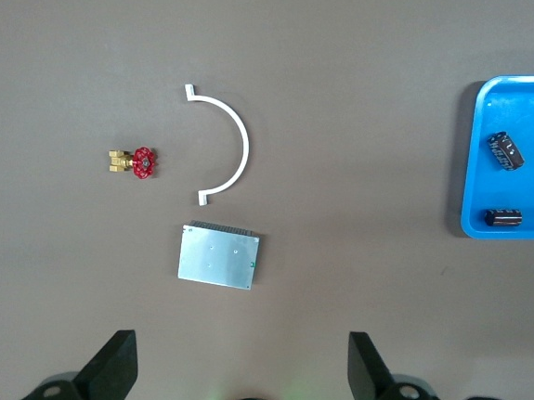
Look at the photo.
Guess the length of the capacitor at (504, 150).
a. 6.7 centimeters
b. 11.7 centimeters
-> a.
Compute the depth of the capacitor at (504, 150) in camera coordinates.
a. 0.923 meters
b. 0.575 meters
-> b.
